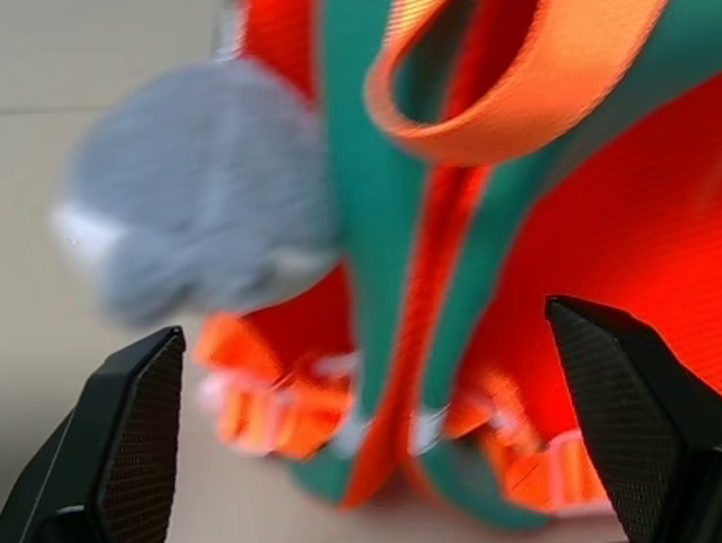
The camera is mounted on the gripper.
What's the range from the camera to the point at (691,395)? 94 millimetres
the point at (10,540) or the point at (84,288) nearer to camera the point at (10,540)
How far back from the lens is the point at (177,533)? 296 millimetres
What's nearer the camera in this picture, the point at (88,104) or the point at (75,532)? the point at (75,532)
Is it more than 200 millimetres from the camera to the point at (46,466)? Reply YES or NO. NO
